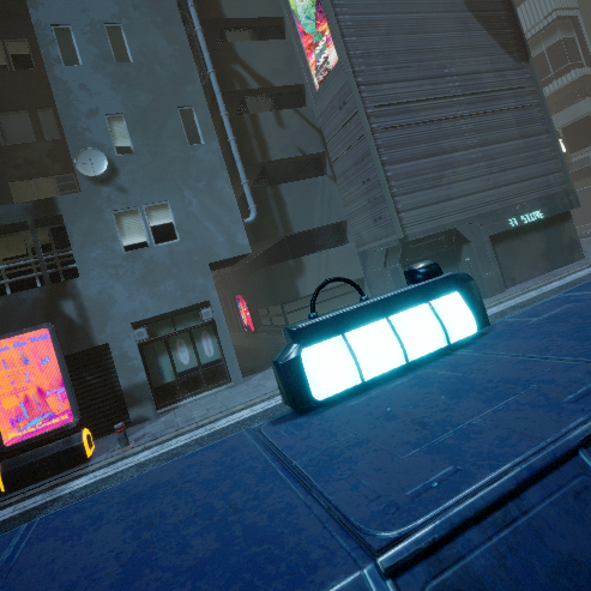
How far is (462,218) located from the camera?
14.2 m

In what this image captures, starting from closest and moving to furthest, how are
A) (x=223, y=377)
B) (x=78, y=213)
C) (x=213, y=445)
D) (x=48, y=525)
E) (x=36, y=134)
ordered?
(x=48, y=525), (x=213, y=445), (x=78, y=213), (x=223, y=377), (x=36, y=134)

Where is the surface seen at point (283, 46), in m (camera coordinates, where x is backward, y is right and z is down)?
(-15.46, -0.51, -10.46)

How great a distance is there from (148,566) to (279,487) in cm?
43

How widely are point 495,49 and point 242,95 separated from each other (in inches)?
420

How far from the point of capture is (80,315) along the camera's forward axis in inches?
428

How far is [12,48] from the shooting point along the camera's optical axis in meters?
14.7

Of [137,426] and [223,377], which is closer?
[137,426]

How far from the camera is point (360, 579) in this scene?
2.79 feet

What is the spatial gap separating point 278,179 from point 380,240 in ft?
16.0

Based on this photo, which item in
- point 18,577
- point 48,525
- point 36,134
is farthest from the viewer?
point 36,134

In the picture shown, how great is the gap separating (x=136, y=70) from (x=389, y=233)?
1001cm

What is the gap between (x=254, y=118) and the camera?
1478 cm

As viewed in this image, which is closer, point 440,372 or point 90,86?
point 440,372

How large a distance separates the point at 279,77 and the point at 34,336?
1297 centimetres

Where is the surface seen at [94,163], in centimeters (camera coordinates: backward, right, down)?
(-1118, -605, -398)

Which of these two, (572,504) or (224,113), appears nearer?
(572,504)

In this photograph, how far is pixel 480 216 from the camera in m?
14.5

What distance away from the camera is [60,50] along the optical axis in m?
11.2

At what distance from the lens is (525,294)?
13.4 m

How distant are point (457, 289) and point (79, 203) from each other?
11725 millimetres

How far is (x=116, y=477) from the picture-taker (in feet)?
25.2

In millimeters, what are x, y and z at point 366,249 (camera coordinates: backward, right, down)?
(-15278, 2809, -1861)
